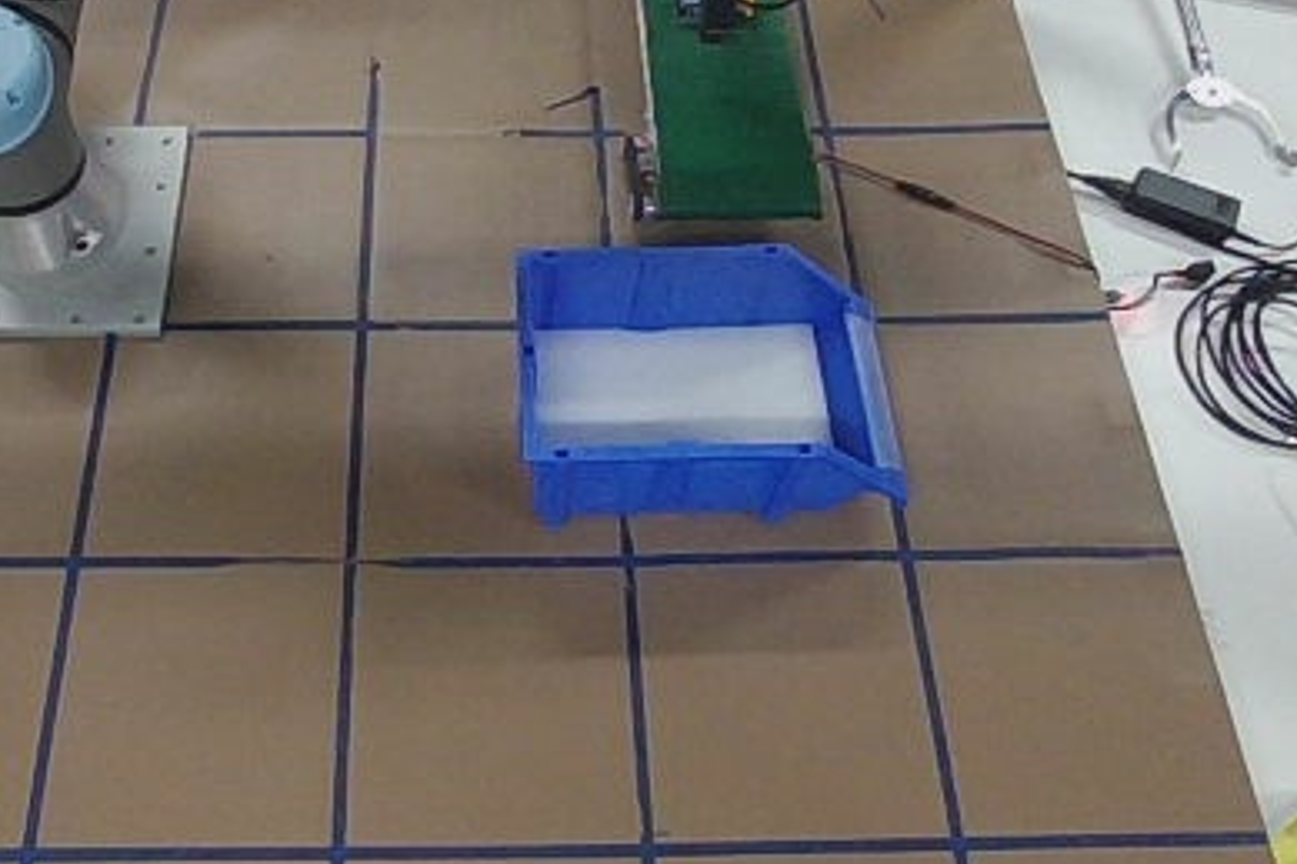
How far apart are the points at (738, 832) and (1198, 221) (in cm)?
84.7
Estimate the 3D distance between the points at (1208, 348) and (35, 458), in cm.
115.2
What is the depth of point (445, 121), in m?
1.306
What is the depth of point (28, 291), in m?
1.188
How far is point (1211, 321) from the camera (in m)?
1.256
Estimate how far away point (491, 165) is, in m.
1.278
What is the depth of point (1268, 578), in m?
1.127
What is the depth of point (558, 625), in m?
1.035
